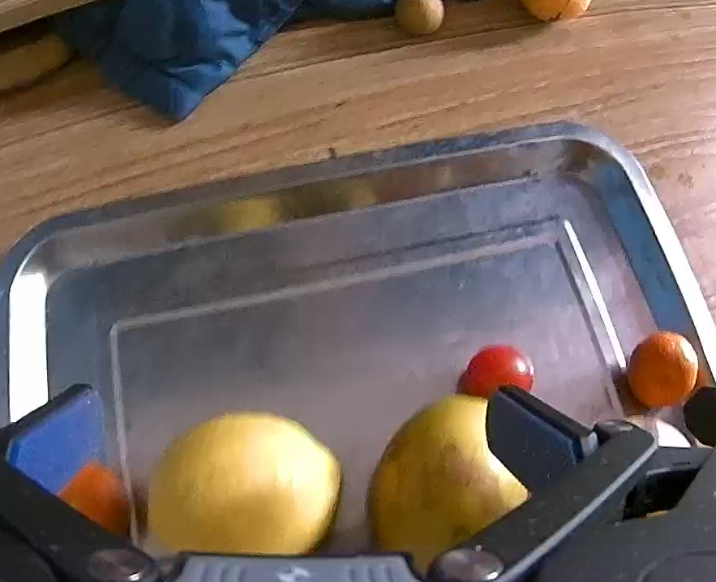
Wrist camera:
The depth of point <302, 361> exceeds that of point <417, 544> by 6.6 centimetres.
Of point <93, 378> and point <562, 229>, the shallower in depth is point <93, 378>.
When point <237, 420> and point <300, 252> are compared by camera distance, the farther is point <300, 252>.
Along the camera's viewing axis, point <169, 204> is 24.8 centimetres out.
The direct distance between point <300, 252> and point <302, 361> works out to 4.8 centimetres.
As the crow flies, point <93, 378> to point <169, 204> is 8.1 centimetres.
